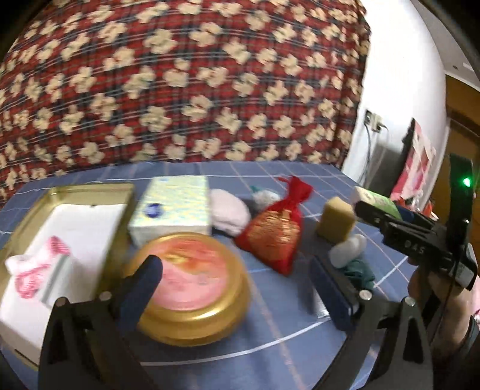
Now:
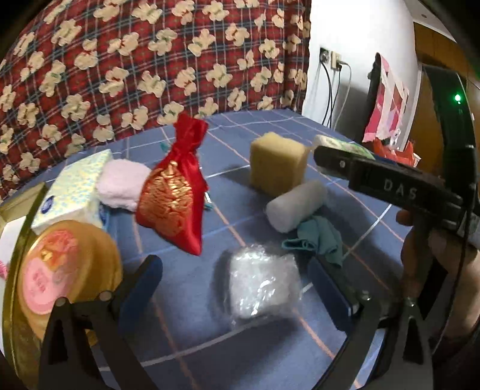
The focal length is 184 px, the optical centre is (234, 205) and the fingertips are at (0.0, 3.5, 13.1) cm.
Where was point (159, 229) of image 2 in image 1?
[261, 254]
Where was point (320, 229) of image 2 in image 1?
[363, 267]
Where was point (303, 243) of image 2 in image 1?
[355, 274]
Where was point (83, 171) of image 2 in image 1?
[190, 190]
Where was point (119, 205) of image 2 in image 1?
[225, 229]
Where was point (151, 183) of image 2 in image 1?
[264, 220]
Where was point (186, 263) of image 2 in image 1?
[280, 280]
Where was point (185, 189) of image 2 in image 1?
[294, 231]
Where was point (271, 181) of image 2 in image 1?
[332, 232]
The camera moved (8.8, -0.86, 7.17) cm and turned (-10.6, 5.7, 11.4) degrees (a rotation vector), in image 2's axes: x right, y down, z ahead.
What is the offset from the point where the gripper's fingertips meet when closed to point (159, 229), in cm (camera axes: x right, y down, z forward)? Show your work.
In image 1: (261, 254)
Lens distortion: too large to triangulate
Depth ≈ 15.4 cm
Right of the camera ≈ -6.7 cm
Down from the camera ≈ 2.2 cm
Offset = (right, down, depth) − fingertips = (-6.7, 2.2, 15.4) − (0.0, 3.5, 13.1) = (-6.7, -1.3, 2.3) cm
Between the fingers? no
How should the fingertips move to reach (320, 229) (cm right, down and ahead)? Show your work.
In image 1: (363, 267)
Lens distortion: too large to triangulate
Depth ≈ 14.4 cm
Right of the camera ≈ 7.3 cm
Down from the camera ≈ 2.0 cm
Offset = (right, down, depth) − fingertips = (7.3, 2.0, 14.4) − (0.0, 3.5, 13.1) = (7.3, -1.5, 1.3) cm
Between the fingers? no
